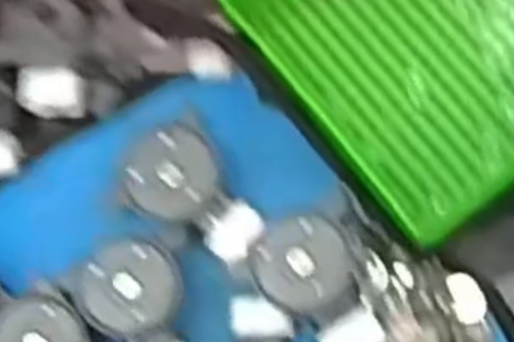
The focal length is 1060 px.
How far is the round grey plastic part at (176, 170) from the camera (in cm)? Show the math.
Edges: (177, 119), (176, 222)
Real size ≈ 4.3 cm
Size in the image = √((177 − 176)² + (222 − 119)²) = 103 px
Depth = focal length × real size / size in the image = 1060 × 4.3 / 103 = 44.3 cm
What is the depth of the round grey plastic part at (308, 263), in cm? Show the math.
Edges: (317, 214), (317, 324)
Real size ≈ 4.5 cm
Size in the image = 324 − 214 = 110 px
Depth = focal length × real size / size in the image = 1060 × 4.5 / 110 = 43.4 cm
